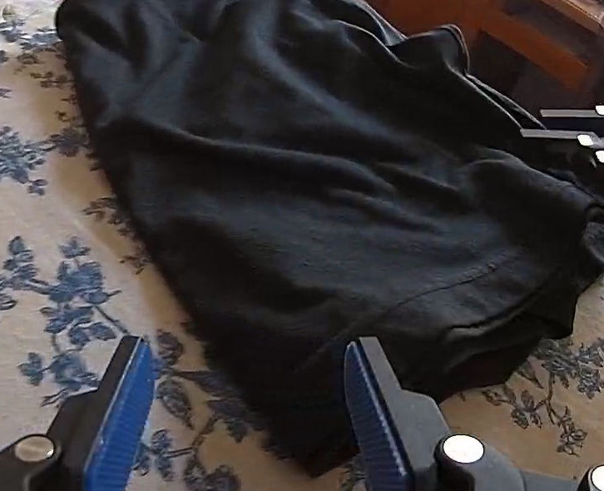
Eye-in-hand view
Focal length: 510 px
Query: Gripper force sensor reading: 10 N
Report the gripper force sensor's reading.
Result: 10 N
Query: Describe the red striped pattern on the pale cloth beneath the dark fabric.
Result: The pale cloth has a blue floral pattern, not red stripes.
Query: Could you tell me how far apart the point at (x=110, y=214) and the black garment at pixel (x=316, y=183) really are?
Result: Approximately 9.7 cm
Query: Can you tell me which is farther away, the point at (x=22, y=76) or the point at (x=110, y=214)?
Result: The point at (x=22, y=76)
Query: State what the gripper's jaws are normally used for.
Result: Grasping and holding objects
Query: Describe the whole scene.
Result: A dark, crumpled piece of fabric lies on a pale surface covered with a blue floral pattern. Two gripper fingers with blue ridged pads reach in from the bottom edge, and parts of another dark gripper-like tool show at the right. Some reddish-brown wood is visible in the upper right corner.
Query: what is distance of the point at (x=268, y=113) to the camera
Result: Approximately 27.1 cm
